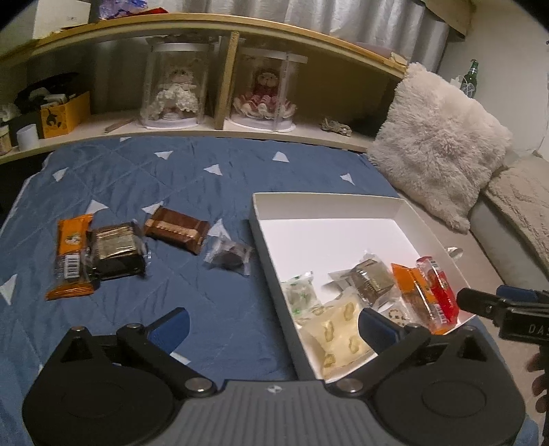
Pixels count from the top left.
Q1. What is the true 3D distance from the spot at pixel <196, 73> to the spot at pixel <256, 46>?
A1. They're about 16 centimetres apart.

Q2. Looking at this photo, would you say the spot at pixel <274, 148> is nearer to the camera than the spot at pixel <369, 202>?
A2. no

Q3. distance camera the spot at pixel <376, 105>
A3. About 84 centimetres from the camera.

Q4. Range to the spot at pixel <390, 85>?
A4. 77 centimetres.

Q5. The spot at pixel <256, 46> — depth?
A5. It's roughly 46 centimetres from the lens.

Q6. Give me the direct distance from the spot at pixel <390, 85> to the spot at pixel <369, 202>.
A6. Somewhere around 70 centimetres.

